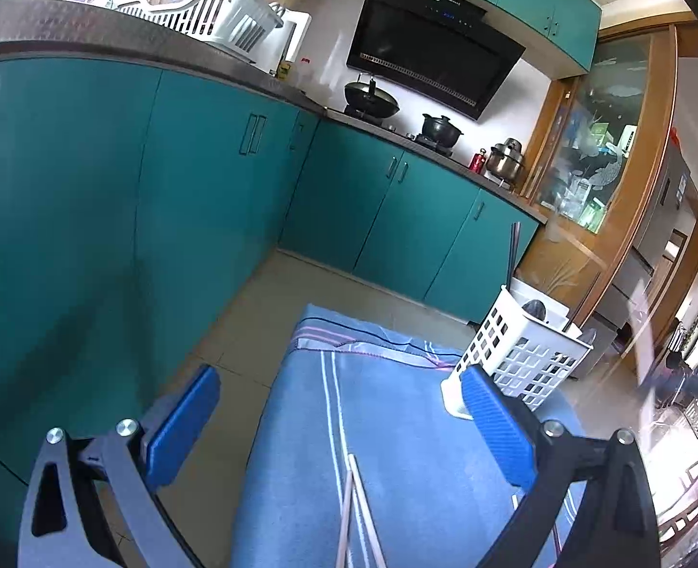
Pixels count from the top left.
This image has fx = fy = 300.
The estimated depth of the dark lidded pot near column 441, row 130 from the camera is 1.4 meters.
The distance from the camera to the spot at pixel column 256, row 316 is 1.1 meters.
Comparing the black wok near column 370, row 100 with the spot at pixel column 440, row 267, the nearer to the camera is the black wok near column 370, row 100.
The range from the camera to the black range hood near column 430, row 46 is 1.2 meters.
The camera sees the floor near column 242, row 322 at a depth of 1.0 meters.
